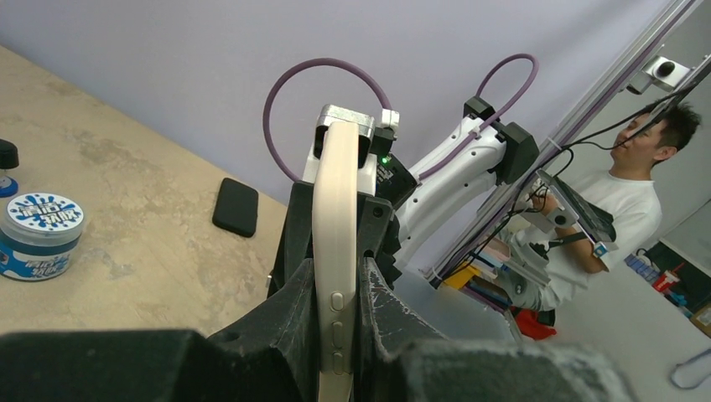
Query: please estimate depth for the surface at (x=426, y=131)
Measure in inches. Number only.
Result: 29.3
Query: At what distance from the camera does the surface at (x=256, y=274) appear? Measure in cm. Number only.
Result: 56.5
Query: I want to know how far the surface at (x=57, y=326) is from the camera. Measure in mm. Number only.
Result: 347
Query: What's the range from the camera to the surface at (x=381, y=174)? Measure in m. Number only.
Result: 0.350
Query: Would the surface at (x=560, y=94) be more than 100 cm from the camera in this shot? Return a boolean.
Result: False
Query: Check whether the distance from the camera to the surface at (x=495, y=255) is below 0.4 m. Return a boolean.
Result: False
